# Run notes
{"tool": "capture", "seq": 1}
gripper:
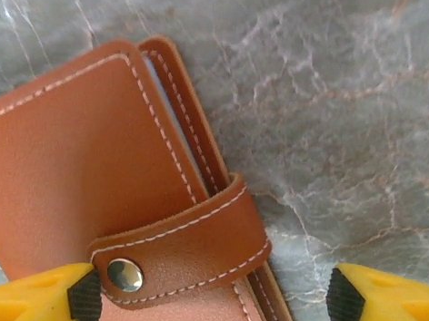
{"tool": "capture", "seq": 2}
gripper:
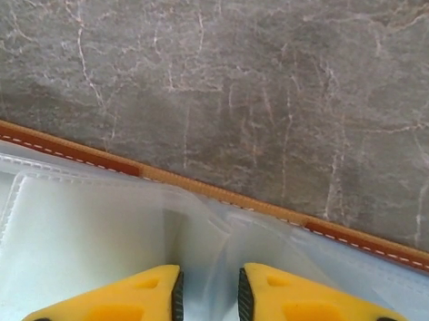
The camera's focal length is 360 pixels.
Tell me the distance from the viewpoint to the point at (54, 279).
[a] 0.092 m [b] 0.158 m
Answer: a
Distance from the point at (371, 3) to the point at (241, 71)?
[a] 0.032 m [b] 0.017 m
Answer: a
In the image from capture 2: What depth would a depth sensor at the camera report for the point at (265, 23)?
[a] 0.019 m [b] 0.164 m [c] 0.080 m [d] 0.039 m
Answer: c
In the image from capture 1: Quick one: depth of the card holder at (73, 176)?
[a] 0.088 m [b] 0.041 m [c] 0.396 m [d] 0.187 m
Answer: a
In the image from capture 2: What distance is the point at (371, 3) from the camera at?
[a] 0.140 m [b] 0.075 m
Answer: b
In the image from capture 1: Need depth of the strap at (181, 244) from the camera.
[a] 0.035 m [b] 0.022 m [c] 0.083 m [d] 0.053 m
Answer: c
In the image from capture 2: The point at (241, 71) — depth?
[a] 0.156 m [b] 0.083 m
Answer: b
